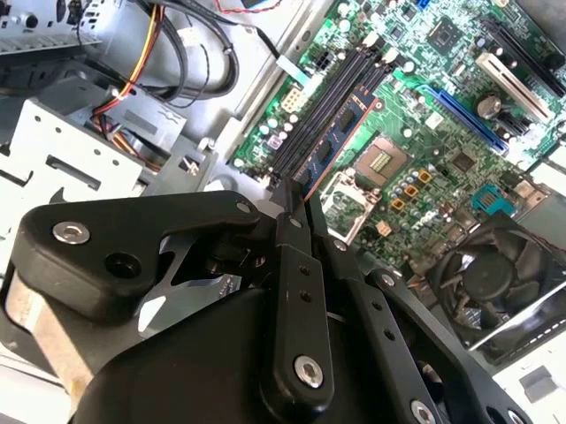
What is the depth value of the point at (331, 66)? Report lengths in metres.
Depth: 0.29 metres.
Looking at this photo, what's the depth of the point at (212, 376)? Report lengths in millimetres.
That's 60 millimetres.
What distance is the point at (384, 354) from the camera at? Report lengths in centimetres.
Its depth is about 7 centimetres.
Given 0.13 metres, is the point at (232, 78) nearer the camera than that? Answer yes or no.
No
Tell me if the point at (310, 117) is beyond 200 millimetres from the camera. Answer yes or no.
Yes
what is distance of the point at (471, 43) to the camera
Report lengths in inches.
Approximately 11 inches.
